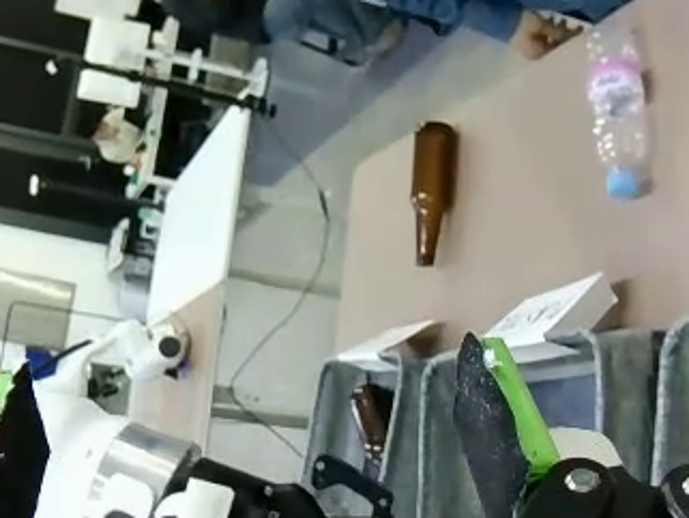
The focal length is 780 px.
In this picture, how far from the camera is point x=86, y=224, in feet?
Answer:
around 18.7 ft
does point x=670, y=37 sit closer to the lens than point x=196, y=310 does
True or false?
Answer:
true
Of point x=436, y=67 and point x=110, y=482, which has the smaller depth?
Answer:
point x=110, y=482
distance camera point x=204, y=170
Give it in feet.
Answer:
around 7.9 ft
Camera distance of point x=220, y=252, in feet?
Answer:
around 7.0 ft
